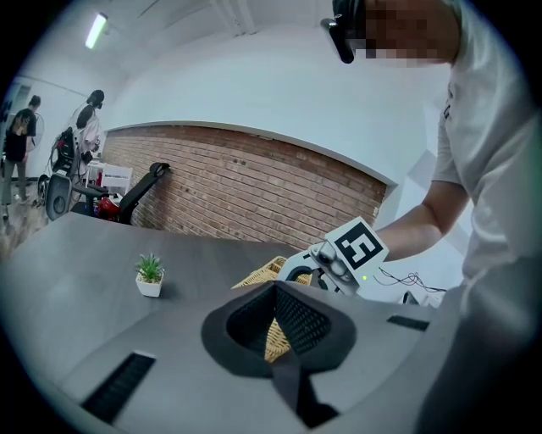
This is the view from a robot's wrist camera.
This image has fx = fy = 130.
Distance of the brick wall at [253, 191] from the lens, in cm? 91.3
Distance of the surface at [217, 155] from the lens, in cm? 93.3
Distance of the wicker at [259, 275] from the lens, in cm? 28.1
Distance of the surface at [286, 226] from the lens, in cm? 89.9
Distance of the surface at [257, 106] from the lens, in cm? 71.9
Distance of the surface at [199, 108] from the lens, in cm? 79.2
